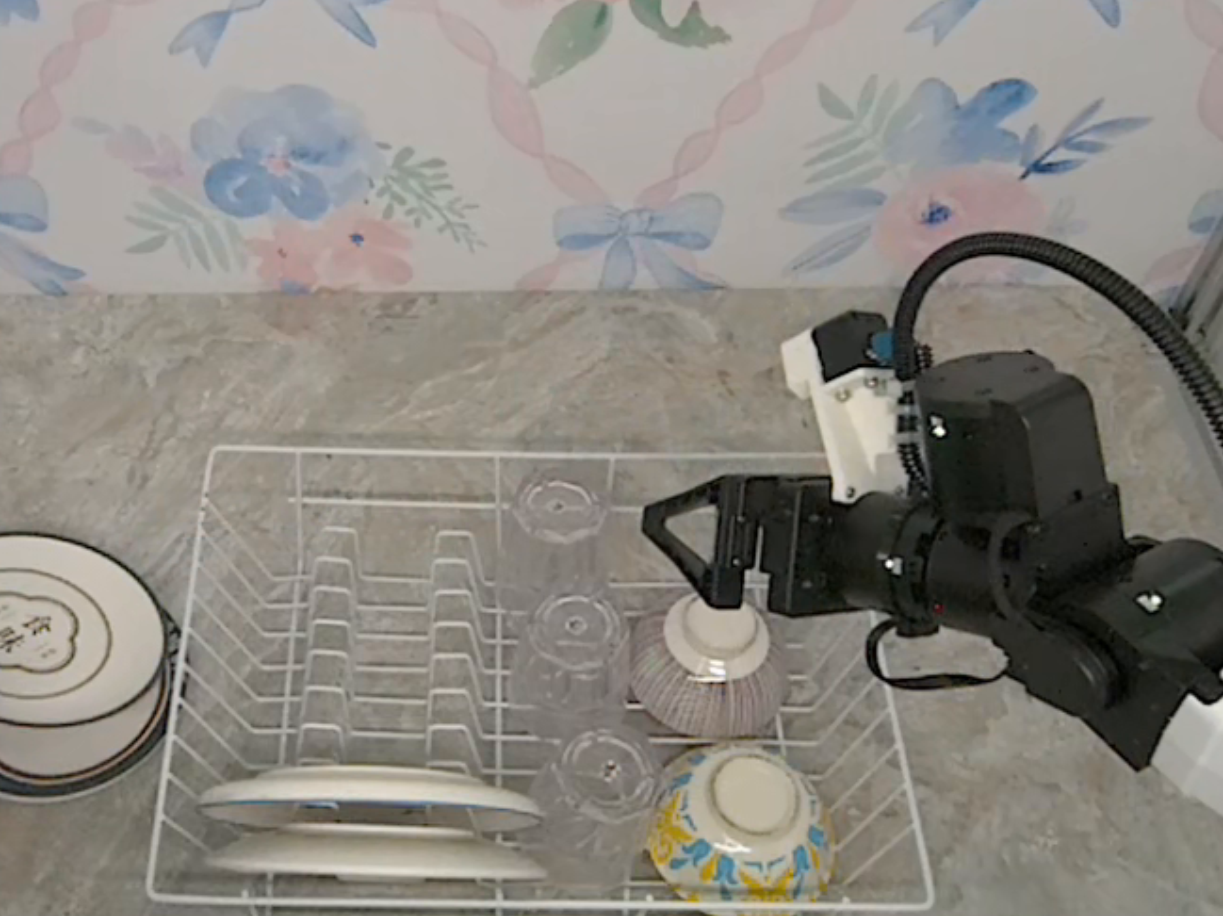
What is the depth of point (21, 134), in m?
1.119
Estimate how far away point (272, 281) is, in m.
1.234
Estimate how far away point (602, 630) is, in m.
0.901
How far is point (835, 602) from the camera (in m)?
0.685
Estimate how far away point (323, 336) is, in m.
1.211
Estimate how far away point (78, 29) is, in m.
1.047
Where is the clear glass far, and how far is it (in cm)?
(556, 507), 96.1 cm
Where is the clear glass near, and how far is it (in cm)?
(573, 800), 81.7 cm
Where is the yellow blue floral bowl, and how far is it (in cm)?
(737, 834), 85.2 cm
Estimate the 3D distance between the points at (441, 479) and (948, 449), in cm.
57.1
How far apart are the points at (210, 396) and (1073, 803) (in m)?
0.714
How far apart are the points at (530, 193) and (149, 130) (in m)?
0.312
